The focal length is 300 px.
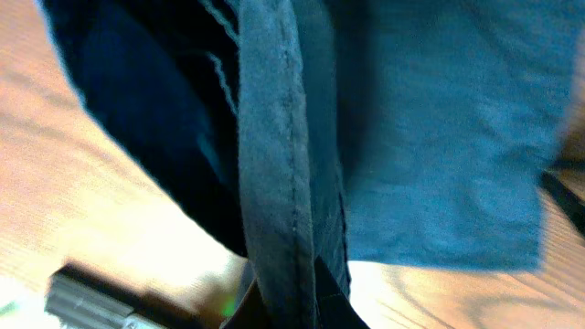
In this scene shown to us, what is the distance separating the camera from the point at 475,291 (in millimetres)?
314

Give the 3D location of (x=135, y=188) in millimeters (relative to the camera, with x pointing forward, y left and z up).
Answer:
(332, 179, -27)

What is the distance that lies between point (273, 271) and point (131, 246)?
339 millimetres

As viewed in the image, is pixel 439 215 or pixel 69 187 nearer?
pixel 439 215

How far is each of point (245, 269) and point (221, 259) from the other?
29mm

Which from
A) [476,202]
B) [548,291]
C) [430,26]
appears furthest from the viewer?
[548,291]

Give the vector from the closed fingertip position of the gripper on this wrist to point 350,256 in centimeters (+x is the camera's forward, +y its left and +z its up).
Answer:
(22.2, -6.1, -6.4)

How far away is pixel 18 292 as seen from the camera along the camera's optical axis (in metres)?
0.38

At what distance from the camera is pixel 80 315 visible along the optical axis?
1.146 ft

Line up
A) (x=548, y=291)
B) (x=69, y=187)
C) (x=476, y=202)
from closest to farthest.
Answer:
(x=476, y=202), (x=548, y=291), (x=69, y=187)

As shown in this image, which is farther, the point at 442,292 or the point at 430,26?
the point at 442,292

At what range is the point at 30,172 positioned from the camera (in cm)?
34.3

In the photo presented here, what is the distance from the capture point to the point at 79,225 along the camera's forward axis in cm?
34.9

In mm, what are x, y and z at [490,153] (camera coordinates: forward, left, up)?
(274, -182, 11)

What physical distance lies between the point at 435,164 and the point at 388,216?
0.221 feet

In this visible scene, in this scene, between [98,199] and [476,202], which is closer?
[476,202]

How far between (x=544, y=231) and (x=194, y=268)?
1.221 feet

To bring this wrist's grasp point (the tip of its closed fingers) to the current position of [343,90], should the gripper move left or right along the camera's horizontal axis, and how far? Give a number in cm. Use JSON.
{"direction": "right", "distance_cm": 4.6}

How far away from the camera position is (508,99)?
26.5cm

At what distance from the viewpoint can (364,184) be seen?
0.973ft

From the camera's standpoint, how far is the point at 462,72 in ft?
0.88

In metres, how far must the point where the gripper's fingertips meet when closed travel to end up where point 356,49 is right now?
0.23

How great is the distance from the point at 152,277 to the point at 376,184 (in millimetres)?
282

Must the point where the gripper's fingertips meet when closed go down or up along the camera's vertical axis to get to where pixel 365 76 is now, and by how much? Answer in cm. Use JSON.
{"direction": "up", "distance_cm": 11.6}

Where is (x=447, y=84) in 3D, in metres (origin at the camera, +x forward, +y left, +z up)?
(0.270, -0.140, 0.074)

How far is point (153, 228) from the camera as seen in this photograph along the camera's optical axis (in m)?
0.34

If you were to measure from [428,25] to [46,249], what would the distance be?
0.49 meters
